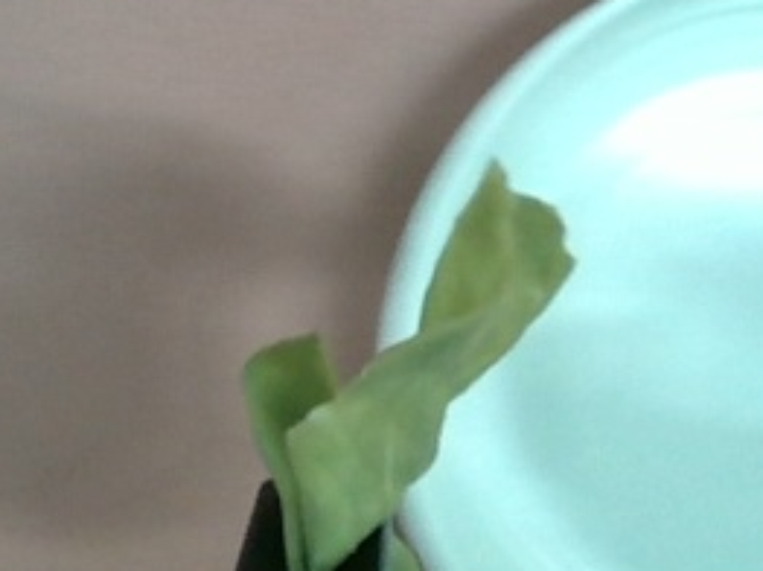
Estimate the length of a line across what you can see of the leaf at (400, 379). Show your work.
Actual size ≈ 4.7 cm
Opposite edges: (275, 479), (569, 246)
Size in the image = √((569 - 275)² + (479 - 246)²) = 375 px
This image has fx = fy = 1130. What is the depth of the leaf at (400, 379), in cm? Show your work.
Depth = focal length × actual size / size in the image = 1130 × 4.7 / 375 = 14.2 cm
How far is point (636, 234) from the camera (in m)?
0.27
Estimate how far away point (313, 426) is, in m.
0.14
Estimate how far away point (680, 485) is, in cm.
27.7
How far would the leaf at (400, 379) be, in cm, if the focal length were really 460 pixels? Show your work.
Depth = focal length × actual size / size in the image = 460 × 4.7 / 375 = 5.8 cm
